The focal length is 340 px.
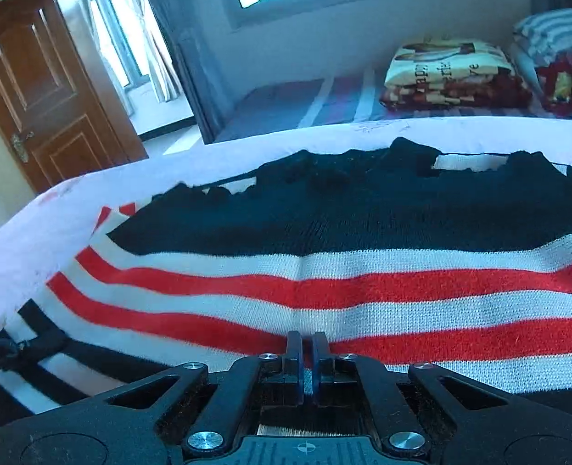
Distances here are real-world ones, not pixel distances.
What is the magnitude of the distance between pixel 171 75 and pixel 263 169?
137.07 inches

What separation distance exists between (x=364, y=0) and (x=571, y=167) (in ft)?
5.148

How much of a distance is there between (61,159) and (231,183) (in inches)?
80.71

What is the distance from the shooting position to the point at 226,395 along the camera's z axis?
0.071 m

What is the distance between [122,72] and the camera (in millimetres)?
3316

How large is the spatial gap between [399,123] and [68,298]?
1.116 feet

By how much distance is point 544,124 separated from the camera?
0.258 m

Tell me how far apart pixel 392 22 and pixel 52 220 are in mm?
1597

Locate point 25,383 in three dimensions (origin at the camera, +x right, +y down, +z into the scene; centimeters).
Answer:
(-19.6, 10.5, 17.8)

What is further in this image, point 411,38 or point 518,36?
point 411,38

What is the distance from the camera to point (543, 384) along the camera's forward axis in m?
0.099

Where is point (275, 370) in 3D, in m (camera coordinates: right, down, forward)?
(-0.004, 0.040, 0.094)

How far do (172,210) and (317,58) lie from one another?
5.118 feet

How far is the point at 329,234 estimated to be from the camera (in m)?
0.206

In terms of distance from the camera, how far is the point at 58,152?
5.744 feet

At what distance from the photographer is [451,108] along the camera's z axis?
3.113ft

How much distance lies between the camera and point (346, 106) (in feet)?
3.936

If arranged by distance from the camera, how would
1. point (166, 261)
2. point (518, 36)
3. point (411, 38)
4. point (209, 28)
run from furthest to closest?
point (209, 28)
point (411, 38)
point (518, 36)
point (166, 261)

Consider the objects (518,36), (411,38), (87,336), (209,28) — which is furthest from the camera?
(209,28)

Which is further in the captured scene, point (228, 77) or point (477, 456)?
point (228, 77)

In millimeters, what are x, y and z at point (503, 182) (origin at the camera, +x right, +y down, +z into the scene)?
(149, -38, 200)

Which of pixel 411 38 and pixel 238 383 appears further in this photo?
pixel 411 38

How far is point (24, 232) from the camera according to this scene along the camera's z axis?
18.29 inches
